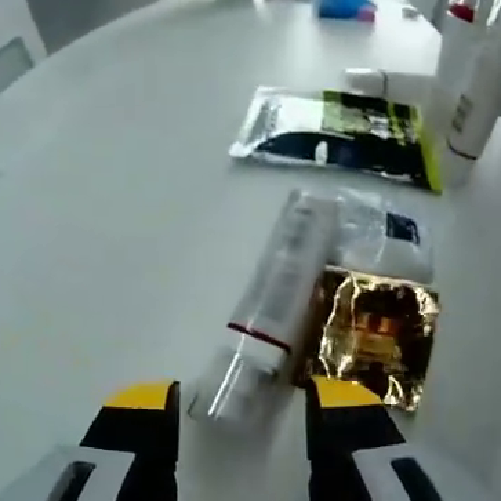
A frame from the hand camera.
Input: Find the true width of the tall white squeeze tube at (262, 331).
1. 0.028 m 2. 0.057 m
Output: 1
